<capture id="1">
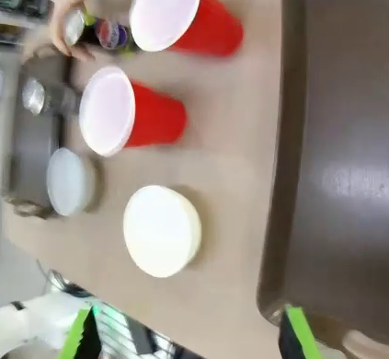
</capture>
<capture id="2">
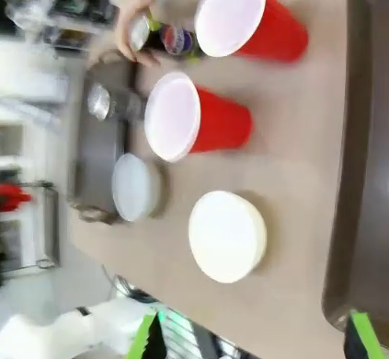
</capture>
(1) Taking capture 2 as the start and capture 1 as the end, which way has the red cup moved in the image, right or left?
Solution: left
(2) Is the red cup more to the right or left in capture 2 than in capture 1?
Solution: right
